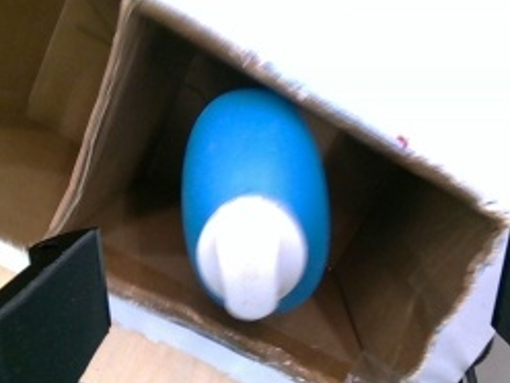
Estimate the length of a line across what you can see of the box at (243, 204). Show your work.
True span ≈ 15.1 cm
Edge pixels: (90, 122), (449, 314)
Span in the image = √((449 − 90)² + (314 − 122)²) = 407 px
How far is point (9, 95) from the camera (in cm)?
27.7
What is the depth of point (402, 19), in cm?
28.9
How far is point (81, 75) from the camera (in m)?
0.299
